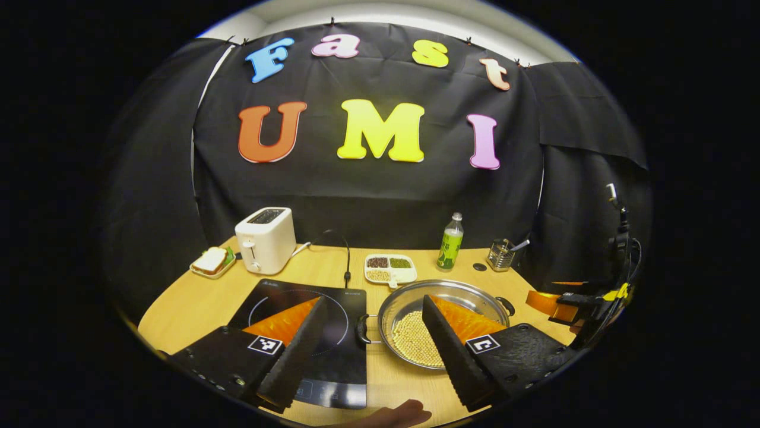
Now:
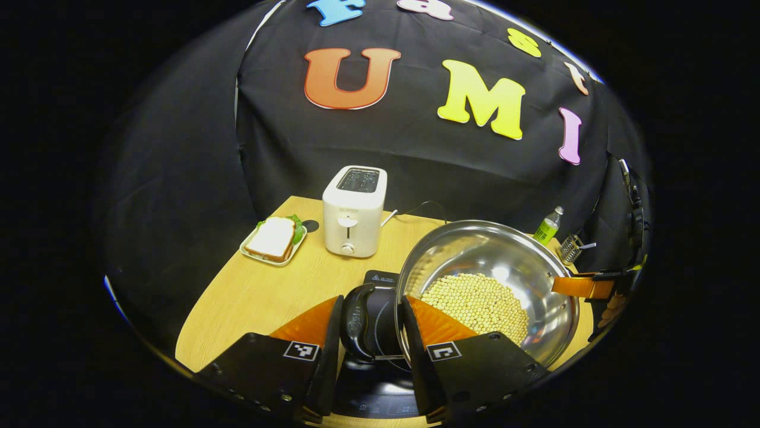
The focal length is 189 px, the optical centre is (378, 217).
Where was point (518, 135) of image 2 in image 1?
[419, 157]
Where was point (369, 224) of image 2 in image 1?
[267, 247]
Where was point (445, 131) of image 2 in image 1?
[347, 168]
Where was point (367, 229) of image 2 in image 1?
[267, 252]
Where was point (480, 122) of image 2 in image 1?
[377, 154]
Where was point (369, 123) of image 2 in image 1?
[284, 172]
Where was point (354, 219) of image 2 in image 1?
[253, 242]
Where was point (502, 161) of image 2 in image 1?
[406, 185]
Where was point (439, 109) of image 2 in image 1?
[339, 150]
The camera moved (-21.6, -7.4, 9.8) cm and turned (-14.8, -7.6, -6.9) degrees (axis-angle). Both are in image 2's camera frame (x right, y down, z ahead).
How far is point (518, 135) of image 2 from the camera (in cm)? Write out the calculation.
Same point in image 1: (419, 157)
Lens distortion: too large to triangulate
Depth ≈ 49.3 cm
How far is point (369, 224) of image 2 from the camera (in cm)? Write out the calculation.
Same point in image 1: (267, 247)
Lens distortion: too large to triangulate
Depth ≈ 35.4 cm
